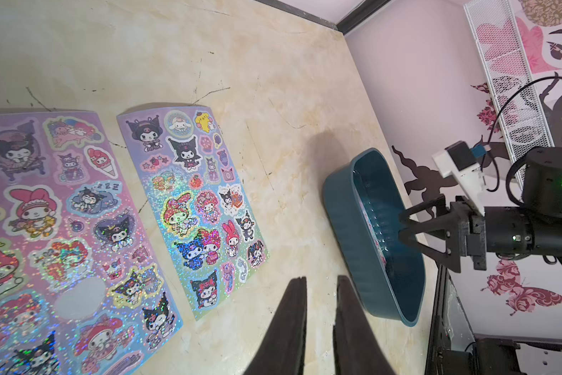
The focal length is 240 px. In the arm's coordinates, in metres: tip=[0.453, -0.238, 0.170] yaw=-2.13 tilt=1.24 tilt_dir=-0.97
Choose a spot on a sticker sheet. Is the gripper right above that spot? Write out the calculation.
Sticker sheet: pixel (75, 308)
Where the gripper would land: (164, 307)
Gap right in the image ~ -0.051 m
Gap up in the image ~ -0.002 m
Image right, in the arm's axes = (cos(yaw), sin(yaw)) = (cos(-2.13), sin(-2.13)) = (-0.531, -0.848)
Image up, in the arm's axes = (-sin(yaw), cos(yaw)) = (0.848, -0.531)
Move = gap right * image right + gap up * image up = -0.051 * (-0.531, -0.848) + (-0.002) * (0.848, -0.531) = (0.025, 0.044) m
New position = tip + move = (0.453, -0.238) + (0.025, 0.044) = (0.478, -0.194) m
Distance to move = sqrt(0.025**2 + 0.044**2) = 0.051 m
Lined up (within 0.02 m)? 0.051 >= 0.02, so no
